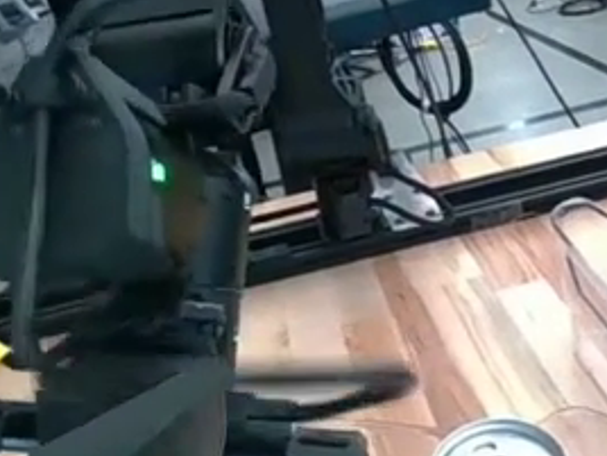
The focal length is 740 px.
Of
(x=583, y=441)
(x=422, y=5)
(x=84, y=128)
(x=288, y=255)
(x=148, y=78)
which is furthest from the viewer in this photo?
(x=422, y=5)

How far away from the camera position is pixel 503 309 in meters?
0.582

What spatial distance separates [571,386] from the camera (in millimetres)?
483

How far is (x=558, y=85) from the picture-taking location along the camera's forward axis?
3366 mm

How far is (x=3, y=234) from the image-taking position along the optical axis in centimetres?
25.6

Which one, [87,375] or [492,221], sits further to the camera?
[492,221]

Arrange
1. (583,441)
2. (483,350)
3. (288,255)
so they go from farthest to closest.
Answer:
(288,255) > (483,350) > (583,441)

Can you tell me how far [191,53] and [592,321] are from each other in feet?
1.235

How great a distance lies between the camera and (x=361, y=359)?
1.861ft

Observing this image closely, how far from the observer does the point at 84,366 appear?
273 mm

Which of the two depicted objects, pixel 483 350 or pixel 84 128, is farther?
pixel 483 350

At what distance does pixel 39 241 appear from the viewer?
253mm

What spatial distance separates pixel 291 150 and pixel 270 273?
0.123 metres

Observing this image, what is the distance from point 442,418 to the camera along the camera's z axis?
1.594 feet

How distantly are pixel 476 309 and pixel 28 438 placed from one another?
1.247 ft

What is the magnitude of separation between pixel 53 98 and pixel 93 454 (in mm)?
201

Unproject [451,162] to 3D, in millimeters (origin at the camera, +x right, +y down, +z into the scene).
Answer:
(172, -75, 835)

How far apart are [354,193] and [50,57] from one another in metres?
0.455

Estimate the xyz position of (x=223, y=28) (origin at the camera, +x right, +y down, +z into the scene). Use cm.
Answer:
(-3.3, -8.5, 32.8)

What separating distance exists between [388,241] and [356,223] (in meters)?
0.035

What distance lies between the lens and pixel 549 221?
2.277 ft

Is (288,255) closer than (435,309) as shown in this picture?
No

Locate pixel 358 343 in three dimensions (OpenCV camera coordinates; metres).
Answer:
(0.046, 0.094, 0.586)
